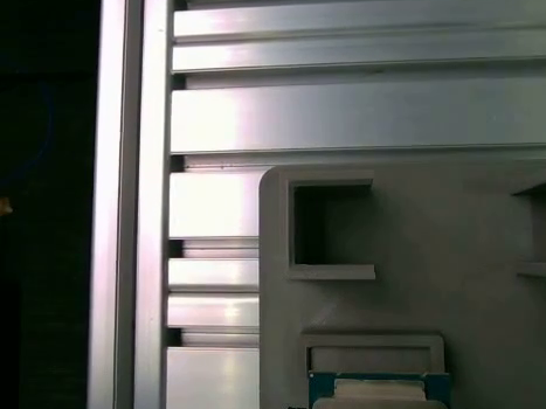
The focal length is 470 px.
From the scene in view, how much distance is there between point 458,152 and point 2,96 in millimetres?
1388

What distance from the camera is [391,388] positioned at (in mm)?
144

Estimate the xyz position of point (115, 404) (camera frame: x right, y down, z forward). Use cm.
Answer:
(-7.0, 8.9, 20.8)

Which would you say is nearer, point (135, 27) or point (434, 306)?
point (434, 306)

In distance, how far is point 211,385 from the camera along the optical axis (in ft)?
0.670

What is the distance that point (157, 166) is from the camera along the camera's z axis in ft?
0.694

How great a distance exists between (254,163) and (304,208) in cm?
3.6

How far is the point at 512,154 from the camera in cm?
20.4

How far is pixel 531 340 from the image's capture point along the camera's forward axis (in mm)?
193

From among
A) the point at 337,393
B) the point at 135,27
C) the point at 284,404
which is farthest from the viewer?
the point at 135,27

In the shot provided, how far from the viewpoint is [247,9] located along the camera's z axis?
22.1cm

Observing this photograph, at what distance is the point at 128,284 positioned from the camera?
21.1 centimetres

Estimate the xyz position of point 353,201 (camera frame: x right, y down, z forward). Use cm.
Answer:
(3.5, -0.1, 20.0)

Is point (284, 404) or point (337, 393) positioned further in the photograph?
point (284, 404)

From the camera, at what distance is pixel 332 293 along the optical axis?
0.649 feet

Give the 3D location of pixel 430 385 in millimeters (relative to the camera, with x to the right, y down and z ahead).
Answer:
(52, 60, 150)

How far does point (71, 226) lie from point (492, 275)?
1.236 meters

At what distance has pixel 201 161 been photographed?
21.8 cm

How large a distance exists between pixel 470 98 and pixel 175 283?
0.158 metres

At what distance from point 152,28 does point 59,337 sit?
1225 mm

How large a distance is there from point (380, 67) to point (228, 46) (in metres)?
0.073

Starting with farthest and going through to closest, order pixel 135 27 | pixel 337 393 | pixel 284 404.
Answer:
1. pixel 135 27
2. pixel 284 404
3. pixel 337 393
